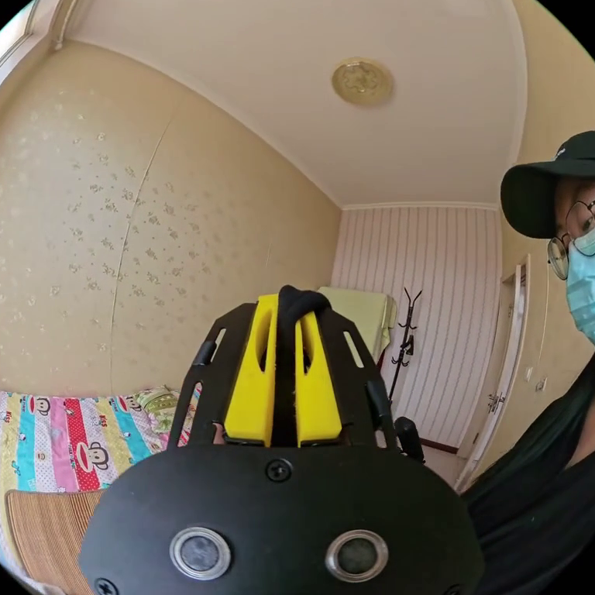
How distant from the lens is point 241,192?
2.011 metres

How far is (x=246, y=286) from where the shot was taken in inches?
88.50

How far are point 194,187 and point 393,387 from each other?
333.6 cm

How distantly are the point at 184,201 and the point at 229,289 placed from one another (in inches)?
36.49

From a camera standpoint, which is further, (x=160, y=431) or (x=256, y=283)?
(x=256, y=283)

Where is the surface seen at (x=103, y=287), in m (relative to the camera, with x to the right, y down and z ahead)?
(-1.377, -0.073, 1.188)

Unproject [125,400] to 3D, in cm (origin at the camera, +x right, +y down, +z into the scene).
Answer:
(-134.5, 80.6, 128.9)

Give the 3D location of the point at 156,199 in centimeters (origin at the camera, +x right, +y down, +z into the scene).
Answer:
(-109.6, -76.8, 139.6)

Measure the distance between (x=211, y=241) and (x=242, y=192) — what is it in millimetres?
614

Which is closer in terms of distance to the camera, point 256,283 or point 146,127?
point 146,127

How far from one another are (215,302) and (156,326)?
596 millimetres

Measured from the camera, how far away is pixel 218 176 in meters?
1.782

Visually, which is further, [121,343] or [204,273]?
[204,273]

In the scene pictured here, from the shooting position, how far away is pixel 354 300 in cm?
294.4

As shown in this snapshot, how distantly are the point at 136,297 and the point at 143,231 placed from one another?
0.505 metres

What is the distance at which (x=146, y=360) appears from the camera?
1494mm

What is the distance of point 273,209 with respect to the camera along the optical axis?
238.8 centimetres

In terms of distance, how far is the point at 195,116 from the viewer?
143.2 centimetres

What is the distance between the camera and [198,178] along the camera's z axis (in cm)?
163.5

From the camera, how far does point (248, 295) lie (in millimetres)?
2268

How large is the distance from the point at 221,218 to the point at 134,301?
1061mm
